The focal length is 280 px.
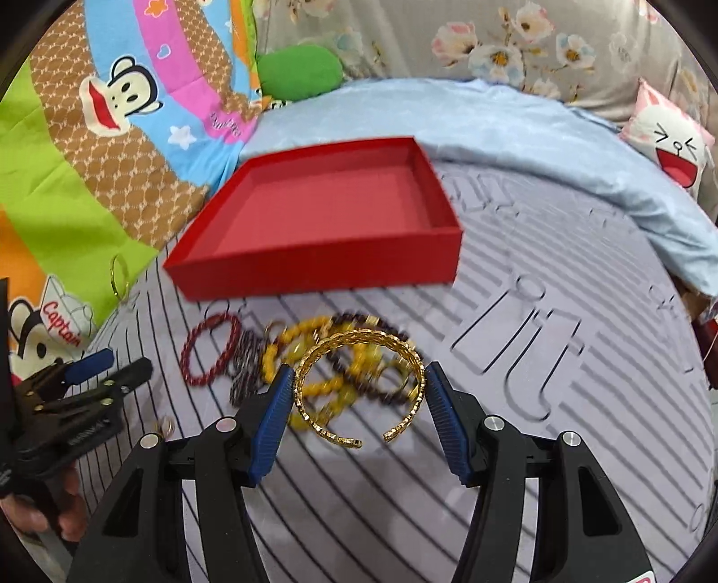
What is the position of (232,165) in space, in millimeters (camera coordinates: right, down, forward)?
(-233, -247, 424)

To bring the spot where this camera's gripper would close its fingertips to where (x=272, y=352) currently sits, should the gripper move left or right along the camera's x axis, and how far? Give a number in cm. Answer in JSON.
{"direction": "left", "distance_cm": 6.0}

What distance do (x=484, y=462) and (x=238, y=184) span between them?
0.384 meters

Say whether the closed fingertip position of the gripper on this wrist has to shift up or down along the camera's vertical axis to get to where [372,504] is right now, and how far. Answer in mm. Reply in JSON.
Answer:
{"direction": "down", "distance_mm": 71}

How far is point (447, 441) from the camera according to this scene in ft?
0.264

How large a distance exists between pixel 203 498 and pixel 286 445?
4.35 inches

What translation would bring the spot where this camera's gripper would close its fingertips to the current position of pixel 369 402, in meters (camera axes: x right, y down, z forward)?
(0.004, 0.023, 0.029)

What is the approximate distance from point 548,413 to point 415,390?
8.8 centimetres

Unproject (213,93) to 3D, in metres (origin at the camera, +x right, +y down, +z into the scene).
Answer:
(-0.347, -0.492, 0.450)

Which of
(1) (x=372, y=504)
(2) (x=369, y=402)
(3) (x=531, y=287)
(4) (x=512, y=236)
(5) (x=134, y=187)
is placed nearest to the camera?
(1) (x=372, y=504)

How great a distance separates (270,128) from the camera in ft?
1.635

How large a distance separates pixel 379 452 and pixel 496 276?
0.161 m

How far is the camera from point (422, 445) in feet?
0.449

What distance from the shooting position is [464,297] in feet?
0.653

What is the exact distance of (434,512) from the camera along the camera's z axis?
0.361ft

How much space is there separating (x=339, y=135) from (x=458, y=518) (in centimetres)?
48.4

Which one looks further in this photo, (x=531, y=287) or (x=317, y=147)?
(x=317, y=147)

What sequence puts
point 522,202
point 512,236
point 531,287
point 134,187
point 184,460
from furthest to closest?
point 134,187, point 522,202, point 512,236, point 531,287, point 184,460

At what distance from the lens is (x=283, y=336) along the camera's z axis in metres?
0.188

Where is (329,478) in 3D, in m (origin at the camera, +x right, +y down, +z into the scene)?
(-0.017, 0.097, 0.130)

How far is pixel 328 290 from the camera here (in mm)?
215

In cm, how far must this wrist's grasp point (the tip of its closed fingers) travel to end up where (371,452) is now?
4.8

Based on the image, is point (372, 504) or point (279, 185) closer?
point (372, 504)

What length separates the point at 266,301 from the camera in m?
0.221

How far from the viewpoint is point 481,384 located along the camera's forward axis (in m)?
0.154

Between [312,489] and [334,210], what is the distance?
0.879 feet

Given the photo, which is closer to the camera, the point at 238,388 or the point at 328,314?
the point at 238,388
